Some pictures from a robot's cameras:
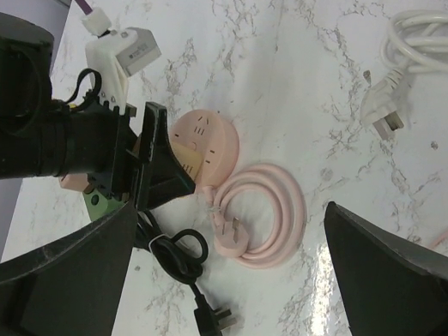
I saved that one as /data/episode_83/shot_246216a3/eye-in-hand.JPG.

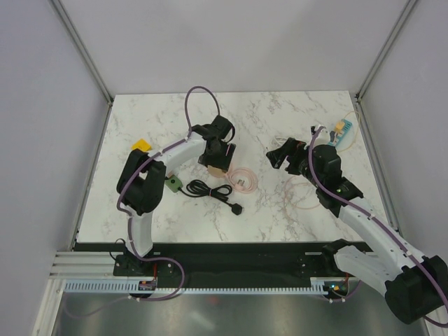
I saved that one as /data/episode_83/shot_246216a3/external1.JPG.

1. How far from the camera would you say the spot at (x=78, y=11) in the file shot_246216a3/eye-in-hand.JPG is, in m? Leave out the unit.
0.764
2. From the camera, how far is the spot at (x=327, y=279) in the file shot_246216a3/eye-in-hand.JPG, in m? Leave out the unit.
0.308
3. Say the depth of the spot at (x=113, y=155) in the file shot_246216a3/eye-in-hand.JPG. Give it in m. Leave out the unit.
0.297
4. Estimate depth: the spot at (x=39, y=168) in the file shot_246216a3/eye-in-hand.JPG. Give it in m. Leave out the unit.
0.268
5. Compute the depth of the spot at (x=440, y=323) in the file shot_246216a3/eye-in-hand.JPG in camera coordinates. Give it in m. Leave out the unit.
0.066
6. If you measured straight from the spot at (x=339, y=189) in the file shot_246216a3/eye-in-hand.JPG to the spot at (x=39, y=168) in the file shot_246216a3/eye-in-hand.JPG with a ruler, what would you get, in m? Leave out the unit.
0.263
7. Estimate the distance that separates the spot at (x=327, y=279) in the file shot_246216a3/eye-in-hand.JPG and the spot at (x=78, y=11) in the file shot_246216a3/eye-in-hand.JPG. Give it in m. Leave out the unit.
0.776
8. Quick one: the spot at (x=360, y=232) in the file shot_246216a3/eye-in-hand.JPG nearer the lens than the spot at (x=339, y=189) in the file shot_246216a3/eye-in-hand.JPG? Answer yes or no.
Yes
